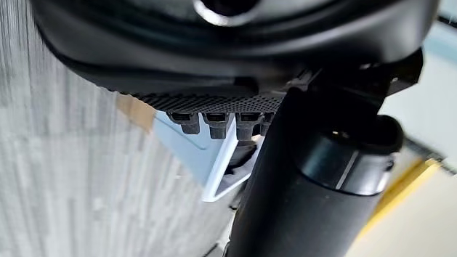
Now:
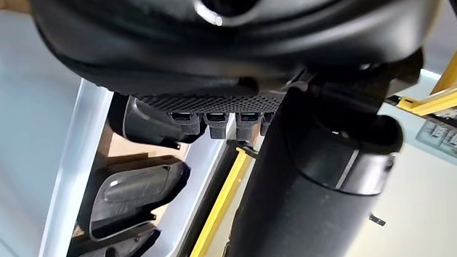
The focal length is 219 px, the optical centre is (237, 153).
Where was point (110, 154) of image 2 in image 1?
hidden
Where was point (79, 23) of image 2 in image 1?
on the gripper
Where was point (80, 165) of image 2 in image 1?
hidden
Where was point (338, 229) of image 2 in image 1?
on the gripper
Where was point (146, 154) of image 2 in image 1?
hidden
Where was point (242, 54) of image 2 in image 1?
on the gripper
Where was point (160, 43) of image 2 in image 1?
on the gripper
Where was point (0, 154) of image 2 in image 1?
hidden
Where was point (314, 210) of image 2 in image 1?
on the gripper
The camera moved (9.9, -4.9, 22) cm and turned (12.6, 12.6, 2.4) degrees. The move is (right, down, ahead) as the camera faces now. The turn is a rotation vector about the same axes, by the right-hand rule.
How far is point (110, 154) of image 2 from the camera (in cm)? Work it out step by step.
Same point in image 1: hidden, so can't triangulate
Depth by eye ≈ 36.8 cm
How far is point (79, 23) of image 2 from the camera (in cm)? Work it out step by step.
Same point in image 1: it moves with the camera, so can't triangulate
Depth by eye ≈ 4.8 cm
